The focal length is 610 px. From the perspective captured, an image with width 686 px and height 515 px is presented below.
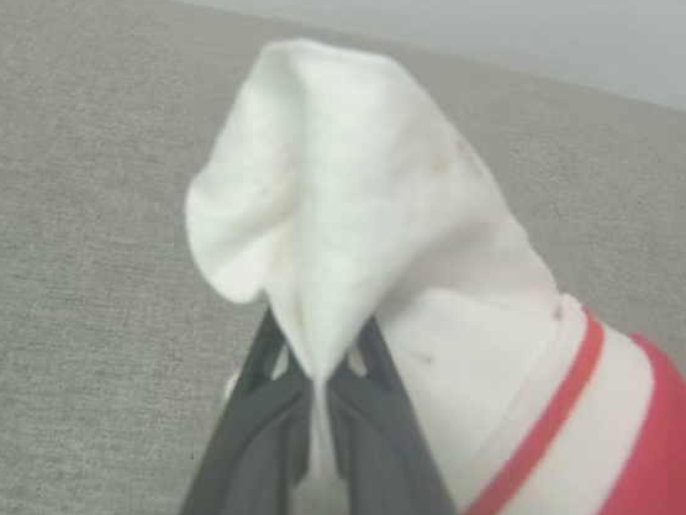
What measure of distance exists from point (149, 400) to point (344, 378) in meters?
0.141

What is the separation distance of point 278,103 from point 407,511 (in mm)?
55

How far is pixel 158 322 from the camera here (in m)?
0.220

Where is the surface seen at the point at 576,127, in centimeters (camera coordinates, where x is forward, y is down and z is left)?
(39.5, -8.5, -15.3)

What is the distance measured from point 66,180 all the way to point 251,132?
0.203m

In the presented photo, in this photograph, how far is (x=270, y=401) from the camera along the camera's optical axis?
75 mm

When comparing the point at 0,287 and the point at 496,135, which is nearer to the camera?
the point at 0,287

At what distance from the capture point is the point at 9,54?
32.0 cm

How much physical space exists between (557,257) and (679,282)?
0.066 metres

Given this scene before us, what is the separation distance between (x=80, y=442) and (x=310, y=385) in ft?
0.457

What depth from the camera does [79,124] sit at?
0.287 m

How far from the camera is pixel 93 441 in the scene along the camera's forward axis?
0.616ft

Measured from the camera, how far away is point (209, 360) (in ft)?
0.703

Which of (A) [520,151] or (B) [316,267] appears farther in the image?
(A) [520,151]

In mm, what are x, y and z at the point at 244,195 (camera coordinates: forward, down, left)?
(84, -9, 14)

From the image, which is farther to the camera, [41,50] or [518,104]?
[518,104]

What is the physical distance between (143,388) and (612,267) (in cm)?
22.1

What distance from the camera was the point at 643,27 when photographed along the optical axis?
62.7cm

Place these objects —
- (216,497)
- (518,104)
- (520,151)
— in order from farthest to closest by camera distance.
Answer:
(518,104)
(520,151)
(216,497)

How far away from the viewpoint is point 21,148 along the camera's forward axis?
26.7 cm

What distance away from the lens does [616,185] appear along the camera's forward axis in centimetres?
34.8

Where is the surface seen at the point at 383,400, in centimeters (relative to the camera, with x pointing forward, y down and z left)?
(7.5, 1.8, -0.5)

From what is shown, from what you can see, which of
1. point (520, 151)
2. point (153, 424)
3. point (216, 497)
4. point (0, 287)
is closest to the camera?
point (216, 497)
